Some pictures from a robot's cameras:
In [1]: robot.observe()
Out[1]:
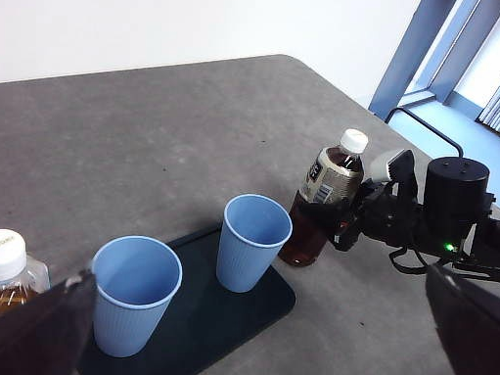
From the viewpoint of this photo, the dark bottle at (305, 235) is sixty-one centimetres away.
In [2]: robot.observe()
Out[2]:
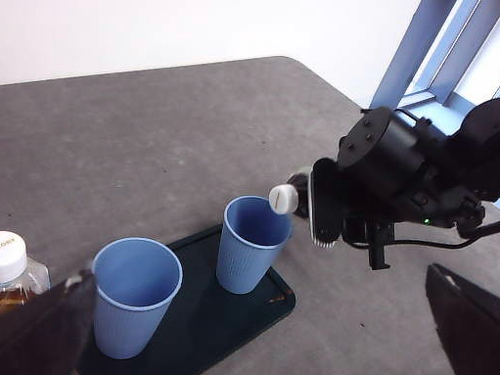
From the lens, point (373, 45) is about one hundred fifty-six centimetres away.
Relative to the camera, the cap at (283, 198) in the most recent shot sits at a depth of forty-four centimetres.
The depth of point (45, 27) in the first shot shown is seventy-five centimetres.
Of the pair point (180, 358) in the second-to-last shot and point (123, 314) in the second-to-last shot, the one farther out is point (180, 358) in the second-to-last shot.
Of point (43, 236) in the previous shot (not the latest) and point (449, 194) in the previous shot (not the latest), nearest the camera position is point (449, 194) in the previous shot (not the latest).
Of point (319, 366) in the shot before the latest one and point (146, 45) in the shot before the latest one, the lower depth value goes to point (319, 366) in the shot before the latest one.
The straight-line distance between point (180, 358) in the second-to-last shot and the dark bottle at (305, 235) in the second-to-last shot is twenty-two centimetres.
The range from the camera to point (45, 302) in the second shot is ten centimetres.
